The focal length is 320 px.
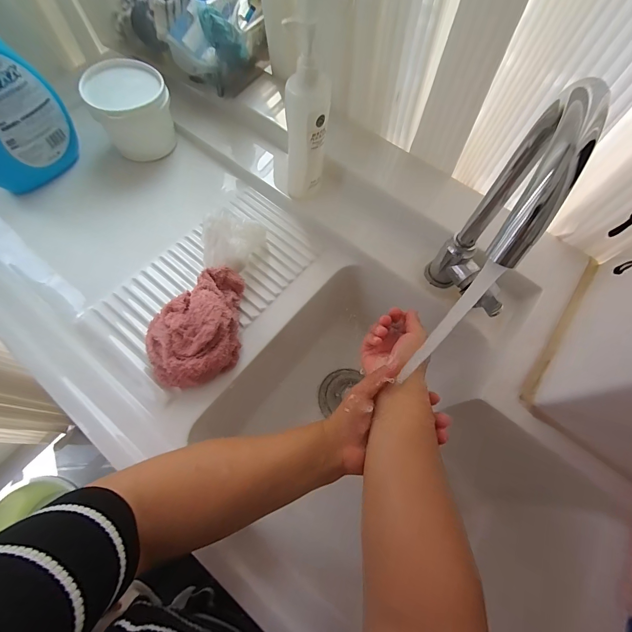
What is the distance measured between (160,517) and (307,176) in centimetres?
45.9

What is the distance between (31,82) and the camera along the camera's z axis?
44.6 cm

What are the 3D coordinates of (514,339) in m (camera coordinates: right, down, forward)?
(0.256, 0.031, 0.419)

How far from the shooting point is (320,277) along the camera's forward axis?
1.629 feet

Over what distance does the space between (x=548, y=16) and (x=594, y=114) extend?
32.0 centimetres

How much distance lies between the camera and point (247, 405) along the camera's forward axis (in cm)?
54.1

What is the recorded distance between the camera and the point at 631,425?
1.106ft

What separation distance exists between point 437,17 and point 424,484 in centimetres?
50.9

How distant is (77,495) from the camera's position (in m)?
0.262

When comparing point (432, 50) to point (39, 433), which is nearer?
point (432, 50)

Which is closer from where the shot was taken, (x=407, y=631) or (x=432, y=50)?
(x=407, y=631)

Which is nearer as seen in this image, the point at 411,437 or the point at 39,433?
the point at 411,437

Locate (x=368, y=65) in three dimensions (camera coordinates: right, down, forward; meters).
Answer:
(0.076, -0.366, 0.473)

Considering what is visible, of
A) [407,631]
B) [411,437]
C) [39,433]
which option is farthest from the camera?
[39,433]

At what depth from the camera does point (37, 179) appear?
1.679 feet

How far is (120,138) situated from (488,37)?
529 mm

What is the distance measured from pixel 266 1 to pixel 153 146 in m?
0.284

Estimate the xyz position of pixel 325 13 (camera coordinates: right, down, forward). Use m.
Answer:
(0.013, -0.427, 0.458)

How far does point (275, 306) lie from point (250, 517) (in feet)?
0.865

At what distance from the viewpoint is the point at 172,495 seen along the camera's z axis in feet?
0.869

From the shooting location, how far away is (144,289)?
45.7cm

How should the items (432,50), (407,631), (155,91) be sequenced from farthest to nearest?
(155,91) > (432,50) > (407,631)

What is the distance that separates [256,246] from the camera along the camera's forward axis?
499 mm
